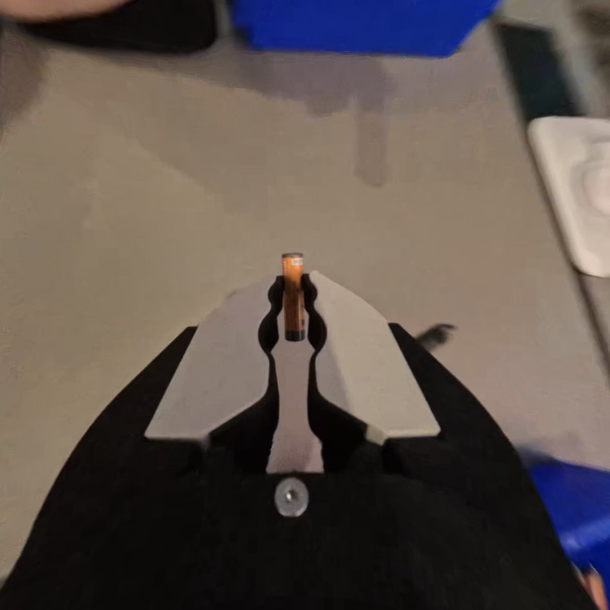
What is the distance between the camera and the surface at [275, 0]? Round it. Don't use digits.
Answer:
twenty-five centimetres
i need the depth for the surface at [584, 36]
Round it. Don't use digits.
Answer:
forty-five centimetres
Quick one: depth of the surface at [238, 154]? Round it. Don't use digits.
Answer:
twenty-eight centimetres
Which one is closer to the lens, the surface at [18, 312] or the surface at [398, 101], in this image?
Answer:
the surface at [18, 312]
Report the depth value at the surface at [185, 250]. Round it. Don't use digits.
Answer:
twenty-five centimetres
